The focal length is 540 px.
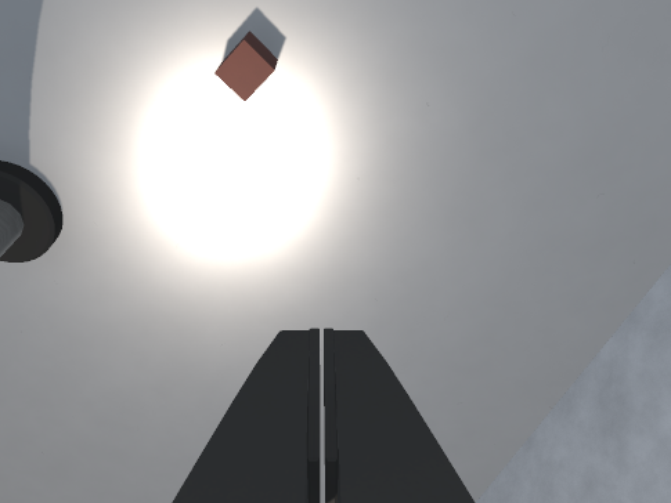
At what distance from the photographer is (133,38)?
38.2 centimetres

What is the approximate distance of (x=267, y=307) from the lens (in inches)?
20.27

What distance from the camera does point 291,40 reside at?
1.267 ft

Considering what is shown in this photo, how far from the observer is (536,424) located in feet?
2.00

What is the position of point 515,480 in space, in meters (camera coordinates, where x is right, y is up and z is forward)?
(0.261, -0.334, 0.797)

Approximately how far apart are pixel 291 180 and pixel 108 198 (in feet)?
0.52

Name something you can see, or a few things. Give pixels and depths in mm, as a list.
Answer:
- block (246, 67): 363 mm

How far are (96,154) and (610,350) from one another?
63.0cm

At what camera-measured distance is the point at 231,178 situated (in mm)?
443

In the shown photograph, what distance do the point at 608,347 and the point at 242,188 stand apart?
0.52 metres

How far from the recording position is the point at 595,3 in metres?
0.38

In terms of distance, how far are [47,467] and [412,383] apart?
1.497ft

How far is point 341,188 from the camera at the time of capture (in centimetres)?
45.0

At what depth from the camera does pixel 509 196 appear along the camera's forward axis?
0.46 meters

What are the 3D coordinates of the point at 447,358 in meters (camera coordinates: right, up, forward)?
(0.114, -0.109, 0.554)
